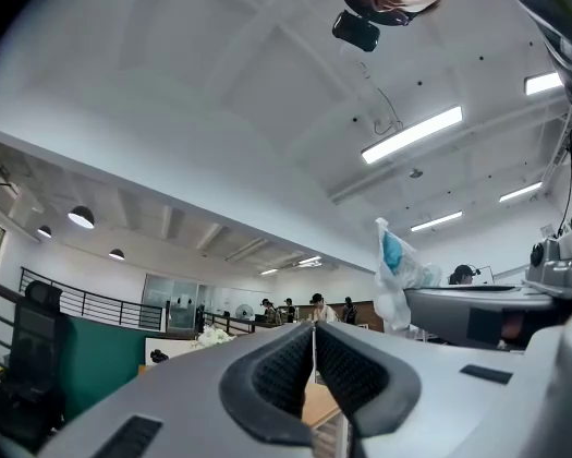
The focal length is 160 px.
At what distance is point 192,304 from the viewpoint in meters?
5.734

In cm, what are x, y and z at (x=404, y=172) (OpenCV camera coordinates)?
(206.9, -104.9, 241.5)

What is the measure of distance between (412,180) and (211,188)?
3502 millimetres

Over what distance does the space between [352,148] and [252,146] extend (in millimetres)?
1581

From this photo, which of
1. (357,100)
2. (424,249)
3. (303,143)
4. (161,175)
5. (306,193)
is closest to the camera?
(161,175)

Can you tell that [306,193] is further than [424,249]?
No

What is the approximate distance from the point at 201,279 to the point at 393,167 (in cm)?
686.9

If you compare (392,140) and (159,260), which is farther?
(159,260)

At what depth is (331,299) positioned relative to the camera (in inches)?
207.79

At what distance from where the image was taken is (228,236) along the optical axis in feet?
17.752

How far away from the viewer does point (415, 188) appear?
282.5 centimetres

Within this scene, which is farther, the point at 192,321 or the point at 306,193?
the point at 192,321

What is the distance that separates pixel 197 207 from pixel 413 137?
2.283 metres

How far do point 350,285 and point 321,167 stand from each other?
4.099m

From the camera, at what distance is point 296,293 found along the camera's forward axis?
6125 millimetres

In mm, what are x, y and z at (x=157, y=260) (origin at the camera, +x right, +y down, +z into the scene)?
(-4683, 1028, 5234)

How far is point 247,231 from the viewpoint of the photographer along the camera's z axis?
1.955m

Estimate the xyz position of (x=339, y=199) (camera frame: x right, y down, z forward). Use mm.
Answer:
(1087, -633, 3254)

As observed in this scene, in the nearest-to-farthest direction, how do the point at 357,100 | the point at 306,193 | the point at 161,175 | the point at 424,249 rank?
the point at 161,175
the point at 357,100
the point at 306,193
the point at 424,249

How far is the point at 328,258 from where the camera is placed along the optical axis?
2.778 metres

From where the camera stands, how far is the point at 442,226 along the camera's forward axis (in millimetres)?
3390

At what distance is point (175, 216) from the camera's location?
4547 millimetres

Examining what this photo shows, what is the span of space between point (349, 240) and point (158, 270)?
635.1 cm
